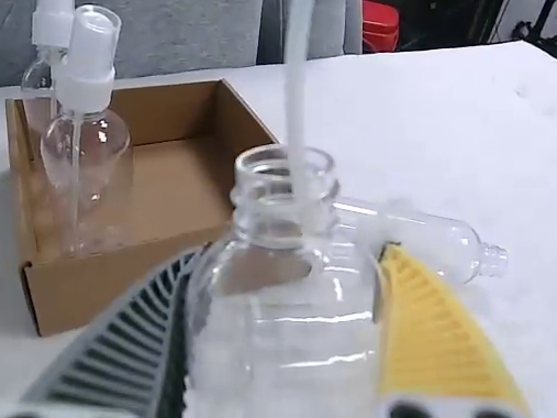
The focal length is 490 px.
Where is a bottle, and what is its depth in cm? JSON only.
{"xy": [86, 143], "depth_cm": 22.7}
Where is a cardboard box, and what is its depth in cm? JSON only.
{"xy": [191, 129], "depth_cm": 39.8}
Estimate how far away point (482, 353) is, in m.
0.087
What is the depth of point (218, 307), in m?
0.103
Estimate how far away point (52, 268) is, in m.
0.225
